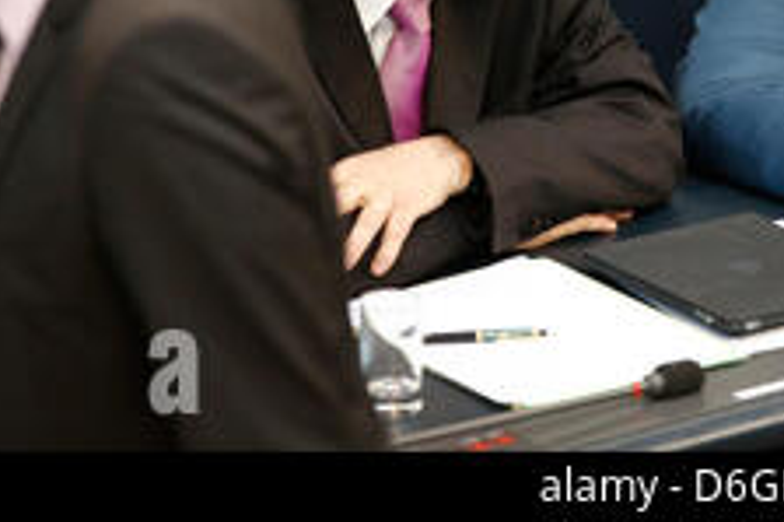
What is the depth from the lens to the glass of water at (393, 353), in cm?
524.2
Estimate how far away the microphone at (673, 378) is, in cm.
523.4
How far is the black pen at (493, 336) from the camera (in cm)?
550.0
